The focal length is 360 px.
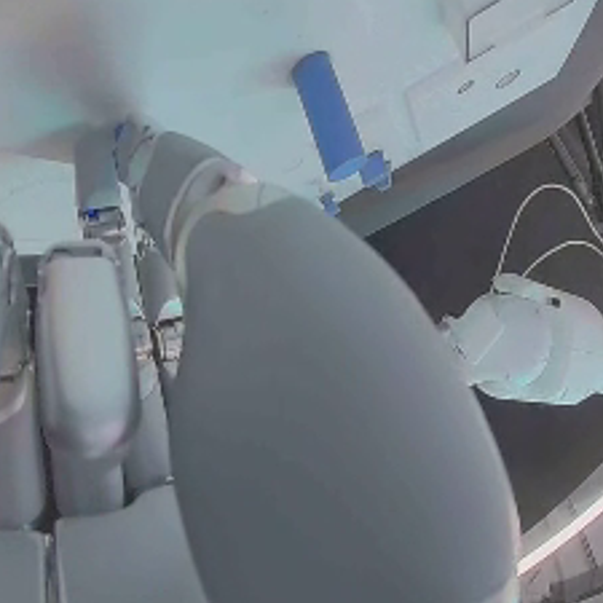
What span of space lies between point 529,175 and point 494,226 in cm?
11.8

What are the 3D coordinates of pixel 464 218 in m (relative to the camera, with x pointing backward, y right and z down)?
(-0.733, 0.353, -0.135)

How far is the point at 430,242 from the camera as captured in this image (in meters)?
0.763

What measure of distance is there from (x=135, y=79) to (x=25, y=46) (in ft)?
0.131

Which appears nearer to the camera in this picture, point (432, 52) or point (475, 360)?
point (432, 52)

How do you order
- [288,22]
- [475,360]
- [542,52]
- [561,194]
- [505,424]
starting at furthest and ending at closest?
[505,424] → [561,194] → [475,360] → [542,52] → [288,22]

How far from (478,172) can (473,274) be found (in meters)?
0.177

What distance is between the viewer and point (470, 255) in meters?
0.746

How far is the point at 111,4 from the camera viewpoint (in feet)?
0.239

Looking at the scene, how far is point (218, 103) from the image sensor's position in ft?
0.459

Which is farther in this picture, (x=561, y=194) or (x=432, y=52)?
(x=561, y=194)

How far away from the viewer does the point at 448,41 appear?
6.73 inches

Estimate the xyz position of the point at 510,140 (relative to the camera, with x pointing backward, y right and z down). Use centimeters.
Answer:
(-50.3, 33.6, -19.2)

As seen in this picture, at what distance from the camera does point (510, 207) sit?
0.704 metres

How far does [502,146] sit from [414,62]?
43.2cm

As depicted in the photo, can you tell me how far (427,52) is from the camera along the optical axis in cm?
17.1

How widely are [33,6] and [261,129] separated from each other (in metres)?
0.130

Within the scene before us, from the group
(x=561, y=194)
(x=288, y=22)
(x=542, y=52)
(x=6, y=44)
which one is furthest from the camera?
(x=561, y=194)

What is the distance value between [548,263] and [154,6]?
852 millimetres

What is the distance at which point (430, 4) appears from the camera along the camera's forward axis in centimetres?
13.7

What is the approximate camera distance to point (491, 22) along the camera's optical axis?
13.3cm

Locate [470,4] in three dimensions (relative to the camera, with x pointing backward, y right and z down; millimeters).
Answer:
(-121, 73, -94)

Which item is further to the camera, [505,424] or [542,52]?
[505,424]
